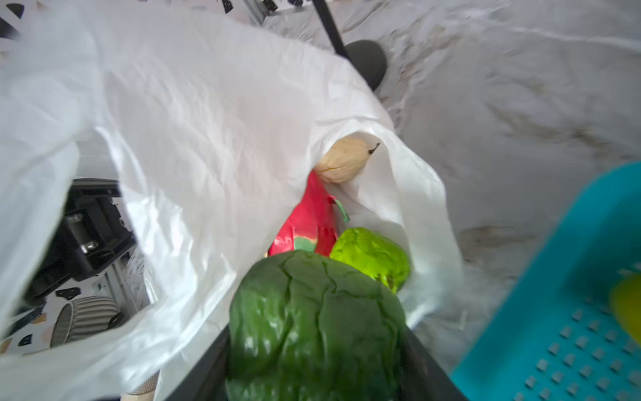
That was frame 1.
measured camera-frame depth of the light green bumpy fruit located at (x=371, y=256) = 0.197 m
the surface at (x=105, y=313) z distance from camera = 0.432 m
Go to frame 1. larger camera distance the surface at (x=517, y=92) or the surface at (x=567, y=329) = the surface at (x=517, y=92)
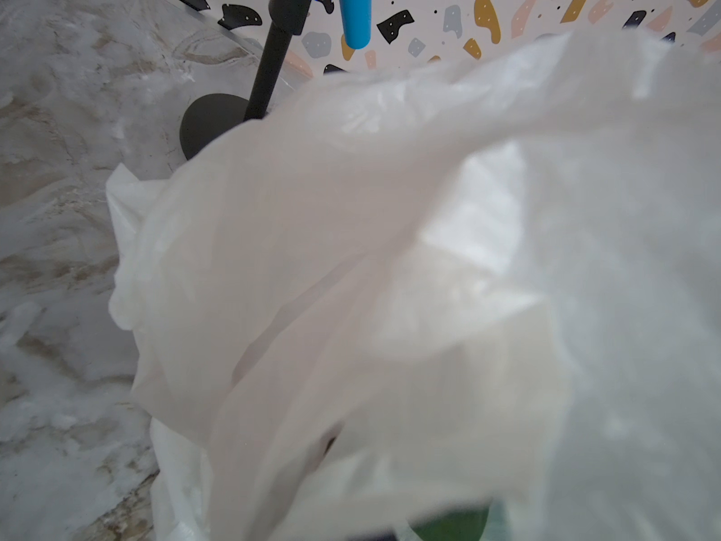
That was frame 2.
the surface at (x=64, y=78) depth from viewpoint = 0.247 m
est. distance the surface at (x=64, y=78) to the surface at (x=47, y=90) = 0.019 m
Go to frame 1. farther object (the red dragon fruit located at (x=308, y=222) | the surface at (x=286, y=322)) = the red dragon fruit located at (x=308, y=222)
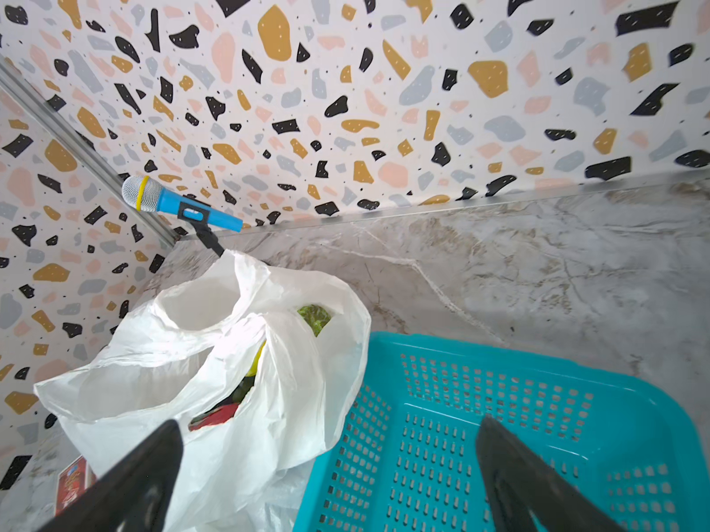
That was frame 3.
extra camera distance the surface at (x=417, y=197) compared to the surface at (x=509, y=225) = 0.114 m
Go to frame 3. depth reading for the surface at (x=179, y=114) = 0.566 m
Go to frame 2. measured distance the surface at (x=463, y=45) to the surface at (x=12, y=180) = 0.509 m
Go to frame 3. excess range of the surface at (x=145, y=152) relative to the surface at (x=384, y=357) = 0.308 m
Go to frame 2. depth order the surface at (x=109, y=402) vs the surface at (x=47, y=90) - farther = the surface at (x=47, y=90)
